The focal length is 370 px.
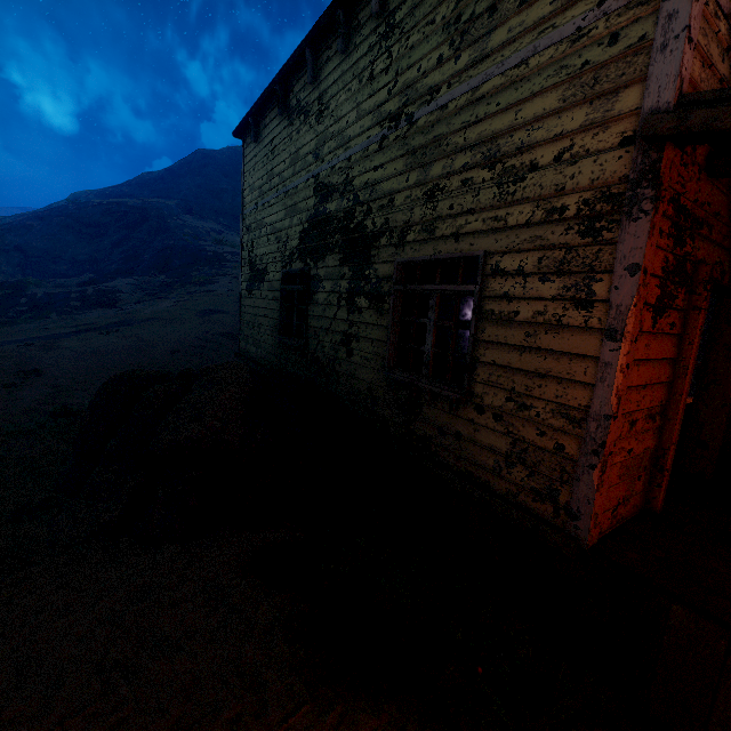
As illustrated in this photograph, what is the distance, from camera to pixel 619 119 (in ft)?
8.66

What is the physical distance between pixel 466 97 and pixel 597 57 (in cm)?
131

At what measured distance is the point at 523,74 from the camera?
3.23 metres

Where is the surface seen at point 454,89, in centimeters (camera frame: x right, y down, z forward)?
(94, -293, 388)

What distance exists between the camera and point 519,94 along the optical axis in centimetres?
327

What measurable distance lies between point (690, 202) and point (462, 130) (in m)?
2.17

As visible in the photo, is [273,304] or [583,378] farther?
[273,304]

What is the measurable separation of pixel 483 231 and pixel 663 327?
5.73ft

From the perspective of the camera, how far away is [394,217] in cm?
475

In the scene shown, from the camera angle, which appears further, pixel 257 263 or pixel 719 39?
pixel 257 263

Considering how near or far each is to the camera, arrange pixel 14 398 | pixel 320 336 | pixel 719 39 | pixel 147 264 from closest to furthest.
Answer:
pixel 719 39 → pixel 320 336 → pixel 14 398 → pixel 147 264

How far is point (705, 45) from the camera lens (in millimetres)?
2521

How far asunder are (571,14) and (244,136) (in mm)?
9228

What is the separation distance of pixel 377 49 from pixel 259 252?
17.3 feet

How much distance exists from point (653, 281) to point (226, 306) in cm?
1976

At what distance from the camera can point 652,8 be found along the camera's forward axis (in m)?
2.46

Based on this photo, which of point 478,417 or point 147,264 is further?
point 147,264

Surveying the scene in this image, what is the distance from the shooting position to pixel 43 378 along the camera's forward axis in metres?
10.1

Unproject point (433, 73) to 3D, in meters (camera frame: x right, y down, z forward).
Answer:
(0.77, -3.31, 4.14)

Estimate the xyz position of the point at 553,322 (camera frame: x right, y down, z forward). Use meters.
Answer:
(1.58, -0.36, 3.07)

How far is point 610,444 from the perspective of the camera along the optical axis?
2.79 metres

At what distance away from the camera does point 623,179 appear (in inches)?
104

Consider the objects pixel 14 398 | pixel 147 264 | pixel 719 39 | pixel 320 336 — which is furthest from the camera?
pixel 147 264
